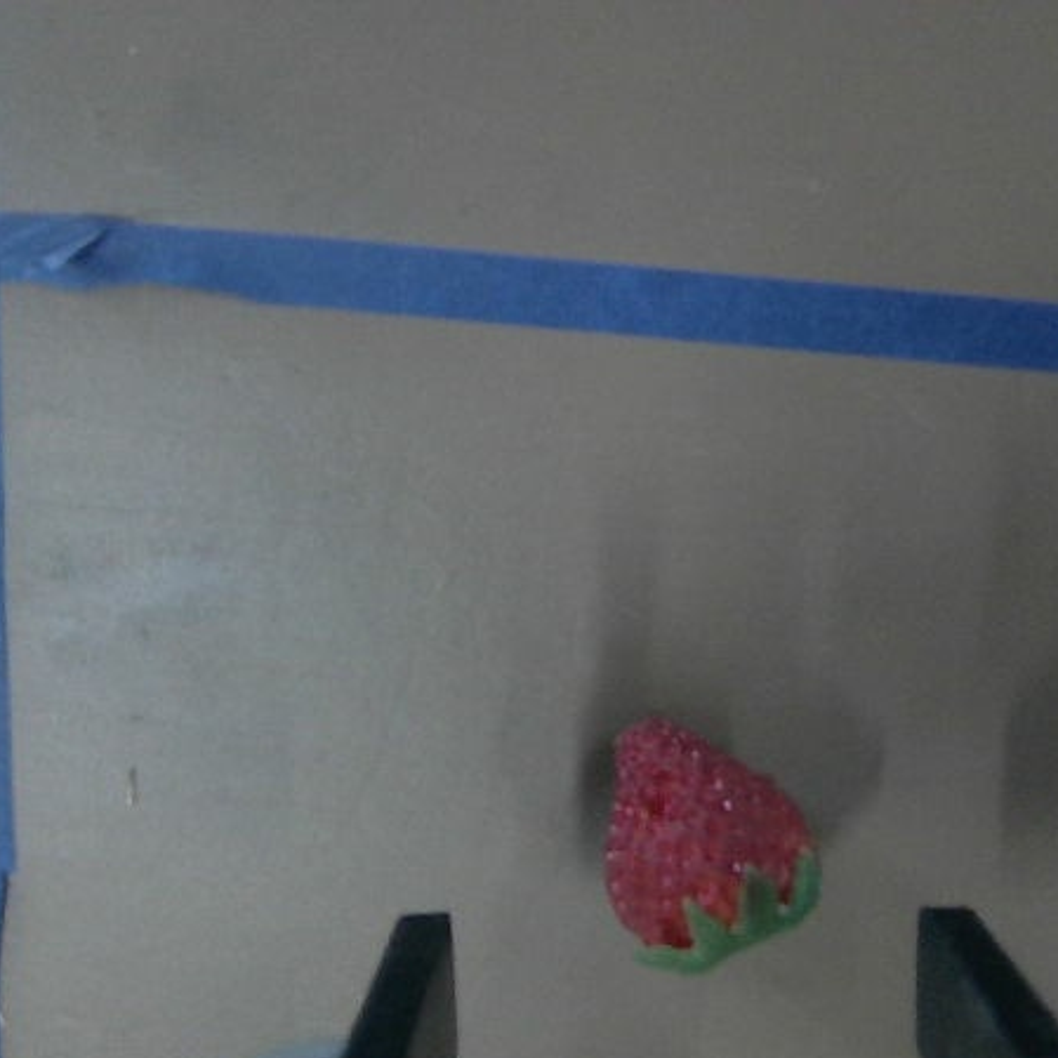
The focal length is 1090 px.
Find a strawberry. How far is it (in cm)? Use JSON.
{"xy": [715, 870], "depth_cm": 15.2}
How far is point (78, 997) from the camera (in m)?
0.189
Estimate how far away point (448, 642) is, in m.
0.173
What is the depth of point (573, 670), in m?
0.174
